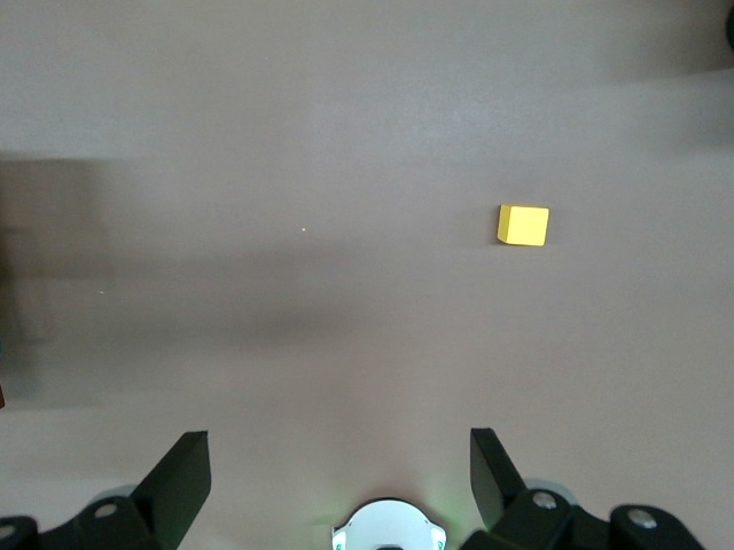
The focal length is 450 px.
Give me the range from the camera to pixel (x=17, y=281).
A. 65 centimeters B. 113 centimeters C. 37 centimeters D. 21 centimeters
A.
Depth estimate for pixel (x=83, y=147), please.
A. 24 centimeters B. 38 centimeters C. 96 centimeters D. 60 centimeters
D.
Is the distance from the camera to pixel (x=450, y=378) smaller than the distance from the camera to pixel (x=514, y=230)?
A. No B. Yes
A.
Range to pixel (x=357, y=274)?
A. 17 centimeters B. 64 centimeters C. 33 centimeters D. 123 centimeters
B.
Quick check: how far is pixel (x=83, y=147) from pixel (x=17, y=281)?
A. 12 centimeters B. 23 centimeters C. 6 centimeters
B.
